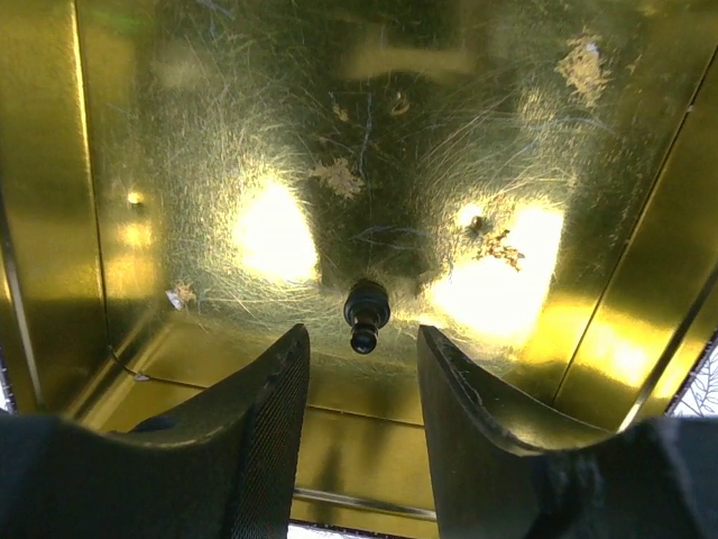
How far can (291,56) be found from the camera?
0.134 metres

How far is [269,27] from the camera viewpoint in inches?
5.15

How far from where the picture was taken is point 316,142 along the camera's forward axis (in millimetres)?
144

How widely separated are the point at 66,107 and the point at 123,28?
1.06 inches

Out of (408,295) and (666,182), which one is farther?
(408,295)

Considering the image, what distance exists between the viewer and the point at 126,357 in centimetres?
18.7

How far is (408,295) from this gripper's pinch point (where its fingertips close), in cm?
2.5

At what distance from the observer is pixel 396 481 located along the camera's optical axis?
0.166 metres

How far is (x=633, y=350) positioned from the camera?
0.137m

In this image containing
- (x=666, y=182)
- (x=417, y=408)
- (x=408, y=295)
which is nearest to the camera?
(x=666, y=182)

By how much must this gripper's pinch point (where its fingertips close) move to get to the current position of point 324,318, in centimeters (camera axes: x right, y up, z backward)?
(-1.4, 0.3, -2.4)

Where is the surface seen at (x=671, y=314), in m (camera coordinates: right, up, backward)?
(0.080, -0.012, -0.122)

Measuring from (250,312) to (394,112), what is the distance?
85mm

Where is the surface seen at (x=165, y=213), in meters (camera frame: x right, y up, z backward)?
(-0.063, 0.018, -0.159)

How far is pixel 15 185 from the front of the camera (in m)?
0.119

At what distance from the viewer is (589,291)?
0.159 m

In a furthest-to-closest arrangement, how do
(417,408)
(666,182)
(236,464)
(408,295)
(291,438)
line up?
(417,408), (408,295), (666,182), (291,438), (236,464)

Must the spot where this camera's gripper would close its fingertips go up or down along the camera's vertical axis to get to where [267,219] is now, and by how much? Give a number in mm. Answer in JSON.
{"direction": "up", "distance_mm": 36}

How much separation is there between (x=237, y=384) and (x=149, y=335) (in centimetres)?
10.4

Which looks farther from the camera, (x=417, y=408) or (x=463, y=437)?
(x=417, y=408)

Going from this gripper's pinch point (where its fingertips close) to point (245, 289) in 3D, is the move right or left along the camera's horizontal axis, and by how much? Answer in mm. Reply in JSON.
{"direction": "left", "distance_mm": 41}

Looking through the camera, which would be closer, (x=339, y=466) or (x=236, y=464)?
(x=236, y=464)

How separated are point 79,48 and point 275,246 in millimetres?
78

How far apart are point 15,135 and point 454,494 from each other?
0.414ft

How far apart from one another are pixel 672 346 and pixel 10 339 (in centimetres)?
17.0

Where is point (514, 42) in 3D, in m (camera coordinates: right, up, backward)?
(0.041, 0.060, -0.127)

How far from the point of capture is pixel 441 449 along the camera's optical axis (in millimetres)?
97
